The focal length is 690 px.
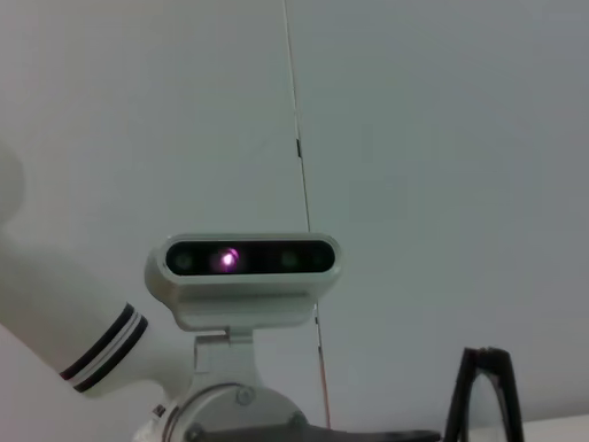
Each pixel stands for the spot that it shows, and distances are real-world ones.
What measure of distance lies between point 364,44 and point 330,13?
0.049m

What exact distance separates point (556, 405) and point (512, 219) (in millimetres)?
231

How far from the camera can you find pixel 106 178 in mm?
754

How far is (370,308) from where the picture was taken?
31.21 inches

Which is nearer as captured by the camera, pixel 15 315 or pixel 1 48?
pixel 15 315

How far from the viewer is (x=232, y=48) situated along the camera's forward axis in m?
0.738

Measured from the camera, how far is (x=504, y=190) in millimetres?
779

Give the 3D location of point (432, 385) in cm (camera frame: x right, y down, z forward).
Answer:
(16.1, 19.2, 81.0)

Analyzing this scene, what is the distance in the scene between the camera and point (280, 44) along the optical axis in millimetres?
740

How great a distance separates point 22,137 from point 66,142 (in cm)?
4.4

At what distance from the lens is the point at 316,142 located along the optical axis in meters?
0.759

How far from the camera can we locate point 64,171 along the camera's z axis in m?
0.750

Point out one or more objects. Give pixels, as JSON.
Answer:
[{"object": "glasses", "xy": [481, 423]}]

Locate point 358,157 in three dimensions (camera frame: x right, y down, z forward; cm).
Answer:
(7.1, -7.0, 76.5)

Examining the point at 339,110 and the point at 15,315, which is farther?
the point at 339,110

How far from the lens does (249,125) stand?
0.752 metres

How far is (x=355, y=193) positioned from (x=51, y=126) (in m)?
0.331
